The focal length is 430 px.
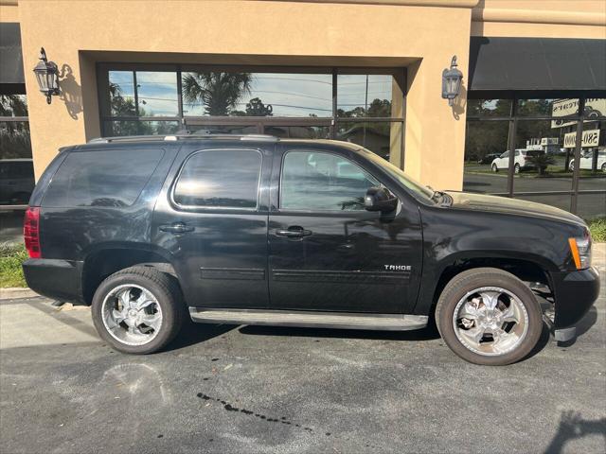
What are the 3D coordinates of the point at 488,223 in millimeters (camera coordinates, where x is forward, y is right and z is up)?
(3592, 1531, 27)

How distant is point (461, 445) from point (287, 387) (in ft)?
4.35

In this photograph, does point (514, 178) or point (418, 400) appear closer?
point (418, 400)

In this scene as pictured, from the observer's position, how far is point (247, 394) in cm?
333

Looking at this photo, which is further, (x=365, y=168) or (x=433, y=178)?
(x=433, y=178)

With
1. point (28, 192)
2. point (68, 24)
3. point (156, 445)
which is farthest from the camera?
point (28, 192)

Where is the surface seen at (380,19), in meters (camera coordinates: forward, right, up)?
(7.87, 1.40, 3.77)

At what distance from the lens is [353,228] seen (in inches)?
144

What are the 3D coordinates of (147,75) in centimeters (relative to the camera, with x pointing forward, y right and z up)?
(859, -308, 301)

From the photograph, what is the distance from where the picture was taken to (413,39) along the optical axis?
8008 mm

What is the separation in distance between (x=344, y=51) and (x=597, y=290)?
591cm

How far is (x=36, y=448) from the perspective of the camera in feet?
9.00

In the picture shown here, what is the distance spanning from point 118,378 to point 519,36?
9201mm

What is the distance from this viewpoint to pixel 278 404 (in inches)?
126

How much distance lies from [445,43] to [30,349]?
7991mm

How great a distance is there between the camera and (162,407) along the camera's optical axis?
3174 millimetres

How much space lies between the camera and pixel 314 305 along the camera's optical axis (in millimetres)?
3844

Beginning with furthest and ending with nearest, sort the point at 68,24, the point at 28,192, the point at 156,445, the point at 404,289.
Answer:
1. the point at 28,192
2. the point at 68,24
3. the point at 404,289
4. the point at 156,445

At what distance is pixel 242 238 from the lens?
3.78 meters

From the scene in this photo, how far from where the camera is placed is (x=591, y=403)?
124 inches

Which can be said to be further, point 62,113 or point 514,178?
point 514,178

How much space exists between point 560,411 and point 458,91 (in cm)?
641

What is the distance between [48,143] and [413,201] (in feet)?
22.1
